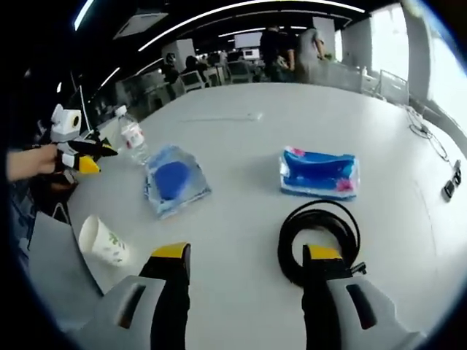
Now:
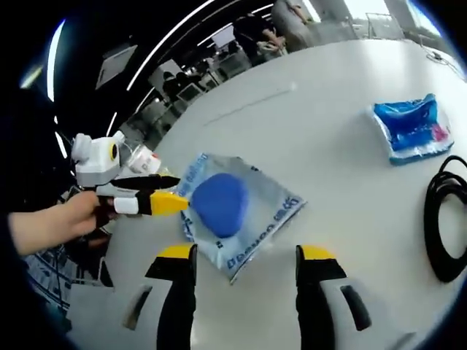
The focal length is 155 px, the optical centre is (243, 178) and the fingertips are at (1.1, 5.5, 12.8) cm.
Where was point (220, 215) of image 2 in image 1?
[168, 186]
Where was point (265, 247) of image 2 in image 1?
[182, 207]
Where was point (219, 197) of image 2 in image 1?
[172, 176]
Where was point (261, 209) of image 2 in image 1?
[190, 190]
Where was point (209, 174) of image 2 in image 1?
[172, 160]
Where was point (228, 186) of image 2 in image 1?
[179, 170]
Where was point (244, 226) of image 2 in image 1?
[178, 196]
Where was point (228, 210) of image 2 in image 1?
[173, 184]
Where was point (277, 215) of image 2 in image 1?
[196, 195]
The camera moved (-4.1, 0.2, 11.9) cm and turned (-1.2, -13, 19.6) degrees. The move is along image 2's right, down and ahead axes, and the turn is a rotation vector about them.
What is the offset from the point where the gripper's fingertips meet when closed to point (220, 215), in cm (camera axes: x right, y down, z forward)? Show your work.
Match in image 1: (168, 186)
Lens distortion: too large to triangulate
Estimated depth ≈ 18.0 cm
Right of the camera ≈ -2.7 cm
Down from the camera ≈ 4.5 cm
Offset = (right, down, depth) − fingertips = (-2.7, 4.5, 18.0) − (1.1, 5.5, 12.8) = (-3.8, -1.0, 5.2) cm
Would the fingertips close on that exact spot? no
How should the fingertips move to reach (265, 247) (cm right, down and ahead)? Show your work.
Match in image 1: (182, 207)
Lens distortion: too large to triangulate
Estimated depth ≈ 13.9 cm
Right of the camera ≈ 2.1 cm
Down from the camera ≈ 6.8 cm
Offset = (right, down, depth) − fingertips = (2.1, 6.8, 13.9) − (1.1, 5.5, 12.8) = (1.0, 1.3, 1.1) cm
Would the fingertips close on that exact spot? maybe
